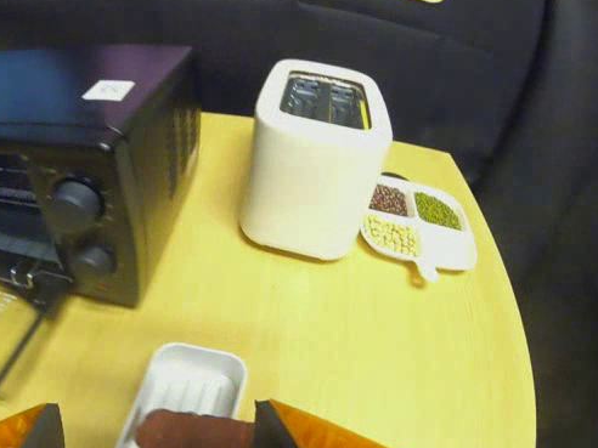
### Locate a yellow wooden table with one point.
(339, 330)

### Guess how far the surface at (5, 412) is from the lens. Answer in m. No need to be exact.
0.22 m.

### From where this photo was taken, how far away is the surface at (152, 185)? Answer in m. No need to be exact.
0.30 m.

